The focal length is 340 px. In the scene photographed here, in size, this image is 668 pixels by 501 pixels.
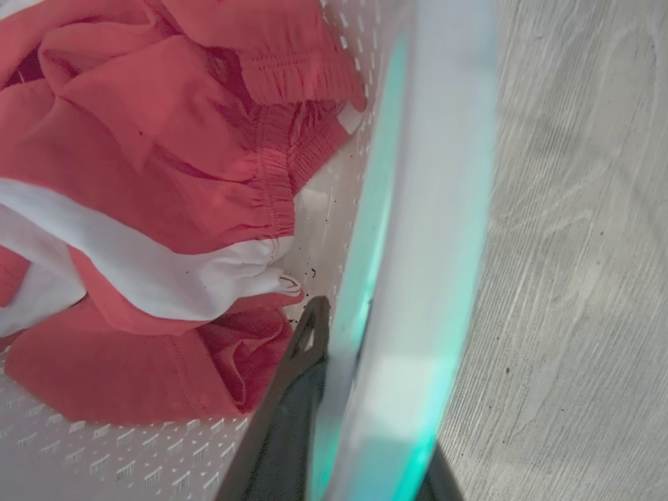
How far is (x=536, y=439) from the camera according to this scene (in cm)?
22.6

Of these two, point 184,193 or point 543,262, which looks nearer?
point 184,193

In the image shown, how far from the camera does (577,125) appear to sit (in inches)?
7.79

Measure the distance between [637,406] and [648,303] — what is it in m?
0.068

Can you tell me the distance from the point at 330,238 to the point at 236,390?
9.0cm

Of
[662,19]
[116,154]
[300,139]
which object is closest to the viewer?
[116,154]

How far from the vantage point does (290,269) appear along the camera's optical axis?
0.625 feet

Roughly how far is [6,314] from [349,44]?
205 mm

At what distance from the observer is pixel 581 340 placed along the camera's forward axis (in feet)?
0.702

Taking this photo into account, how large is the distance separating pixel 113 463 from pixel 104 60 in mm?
171

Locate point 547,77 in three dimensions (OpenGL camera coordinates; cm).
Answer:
(12.5, 10.2, -19.7)

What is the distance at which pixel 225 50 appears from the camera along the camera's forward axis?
13.8 centimetres

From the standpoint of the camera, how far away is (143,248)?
5.17 inches

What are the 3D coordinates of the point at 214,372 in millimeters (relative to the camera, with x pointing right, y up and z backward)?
(-55, -56, -157)

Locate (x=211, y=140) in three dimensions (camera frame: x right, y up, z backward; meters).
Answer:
(-0.053, 0.047, -0.146)

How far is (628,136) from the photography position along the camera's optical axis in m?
0.194

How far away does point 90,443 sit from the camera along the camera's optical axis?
0.484ft

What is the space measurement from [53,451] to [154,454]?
4.1 cm

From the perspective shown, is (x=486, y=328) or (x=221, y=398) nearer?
(x=221, y=398)

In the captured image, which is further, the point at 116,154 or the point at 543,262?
the point at 543,262

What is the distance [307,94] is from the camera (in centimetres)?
14.1

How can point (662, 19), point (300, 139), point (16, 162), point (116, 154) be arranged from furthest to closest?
point (662, 19) → point (300, 139) → point (116, 154) → point (16, 162)

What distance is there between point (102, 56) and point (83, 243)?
0.083 m
